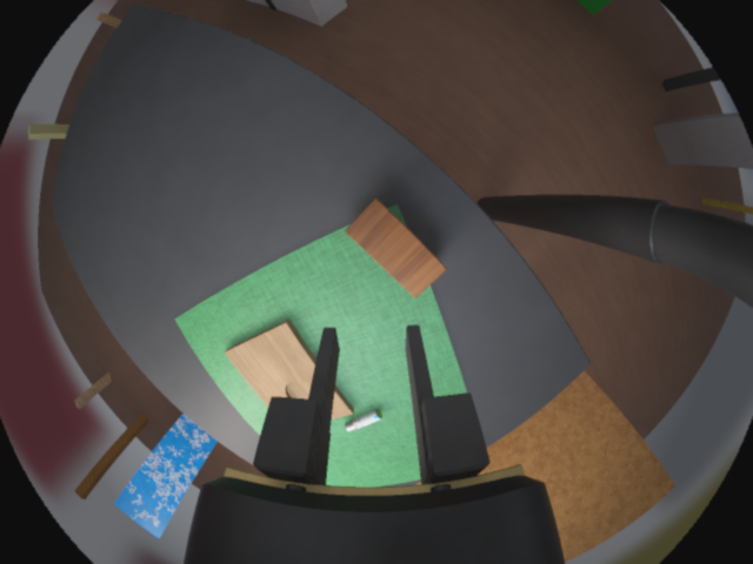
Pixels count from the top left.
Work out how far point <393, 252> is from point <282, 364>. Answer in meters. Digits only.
0.18
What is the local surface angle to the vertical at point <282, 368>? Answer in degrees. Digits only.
90
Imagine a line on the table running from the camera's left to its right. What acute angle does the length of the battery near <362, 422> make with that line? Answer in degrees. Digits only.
38
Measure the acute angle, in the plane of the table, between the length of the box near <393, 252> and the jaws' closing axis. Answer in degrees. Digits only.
46
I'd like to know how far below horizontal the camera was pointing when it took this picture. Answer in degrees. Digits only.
72
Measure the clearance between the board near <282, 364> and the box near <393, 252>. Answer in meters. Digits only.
0.11
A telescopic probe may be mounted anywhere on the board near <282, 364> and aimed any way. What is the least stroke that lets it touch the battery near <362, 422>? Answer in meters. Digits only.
0.01
